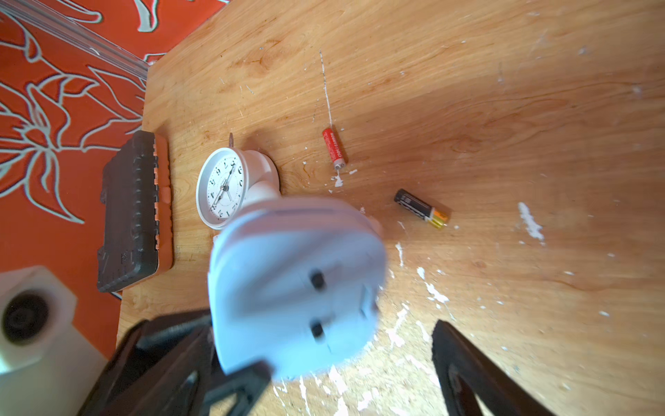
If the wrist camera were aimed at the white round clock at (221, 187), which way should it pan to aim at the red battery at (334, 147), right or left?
Right.

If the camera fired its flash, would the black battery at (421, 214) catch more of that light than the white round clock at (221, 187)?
Yes.

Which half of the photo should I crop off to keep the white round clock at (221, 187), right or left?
Right.

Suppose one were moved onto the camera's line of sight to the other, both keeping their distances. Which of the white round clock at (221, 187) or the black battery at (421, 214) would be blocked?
The white round clock.

